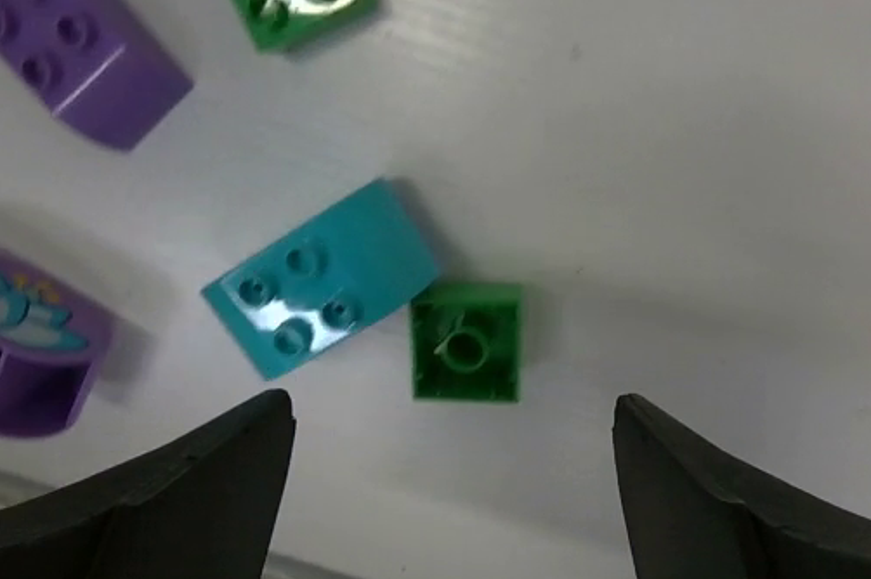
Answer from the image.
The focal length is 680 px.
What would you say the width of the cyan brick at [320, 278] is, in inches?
Approx. 1.2 inches.
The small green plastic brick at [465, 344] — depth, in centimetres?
Approx. 20.1 centimetres.
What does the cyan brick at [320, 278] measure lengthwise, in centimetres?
Approx. 5.8 centimetres.
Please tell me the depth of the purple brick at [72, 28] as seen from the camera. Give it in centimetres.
Approx. 17.9 centimetres.
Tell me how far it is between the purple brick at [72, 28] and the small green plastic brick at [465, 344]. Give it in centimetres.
Approx. 13.6 centimetres.
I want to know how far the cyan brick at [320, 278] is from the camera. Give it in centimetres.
Approx. 17.5 centimetres.
